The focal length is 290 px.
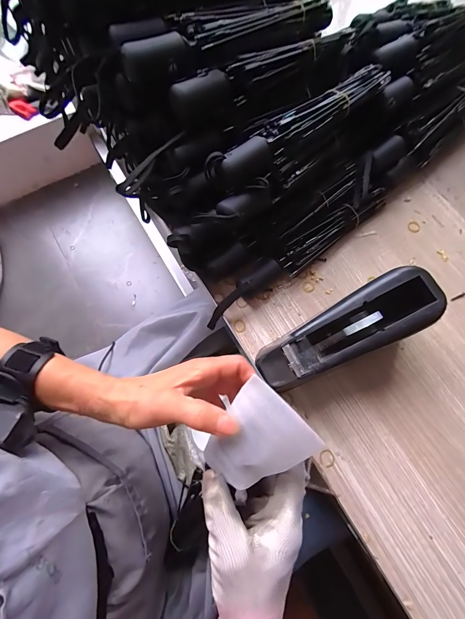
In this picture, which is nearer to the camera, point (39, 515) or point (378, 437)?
point (39, 515)

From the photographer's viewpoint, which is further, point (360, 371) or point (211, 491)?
point (360, 371)

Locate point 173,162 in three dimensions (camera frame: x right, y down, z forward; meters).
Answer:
(-0.066, -0.163, 0.320)

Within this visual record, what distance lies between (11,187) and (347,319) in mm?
1377

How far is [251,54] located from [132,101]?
0.453 feet

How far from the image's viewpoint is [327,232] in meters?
0.410

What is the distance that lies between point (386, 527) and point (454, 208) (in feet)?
1.530

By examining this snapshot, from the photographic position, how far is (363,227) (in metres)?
0.441

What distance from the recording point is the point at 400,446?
1.175 feet

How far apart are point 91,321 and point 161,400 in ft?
3.173

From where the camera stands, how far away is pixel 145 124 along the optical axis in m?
0.334

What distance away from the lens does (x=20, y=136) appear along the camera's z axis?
3.197 feet

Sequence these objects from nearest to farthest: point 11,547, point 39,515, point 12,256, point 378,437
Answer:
point 11,547, point 39,515, point 378,437, point 12,256

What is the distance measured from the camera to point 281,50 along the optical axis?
1.079 feet

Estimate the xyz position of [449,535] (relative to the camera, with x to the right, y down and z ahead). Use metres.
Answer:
(0.249, 0.259, 0.332)

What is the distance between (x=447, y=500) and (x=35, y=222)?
1447 mm

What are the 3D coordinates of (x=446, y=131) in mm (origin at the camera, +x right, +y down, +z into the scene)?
(330, -275, 446)

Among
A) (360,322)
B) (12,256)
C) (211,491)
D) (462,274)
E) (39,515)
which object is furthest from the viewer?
(12,256)

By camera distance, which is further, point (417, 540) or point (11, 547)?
point (417, 540)

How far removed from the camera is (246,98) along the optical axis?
0.324 m

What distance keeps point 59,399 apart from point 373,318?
1.027 ft

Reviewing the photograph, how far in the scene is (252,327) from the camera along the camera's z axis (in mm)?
398

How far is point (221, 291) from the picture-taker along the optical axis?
1.345ft
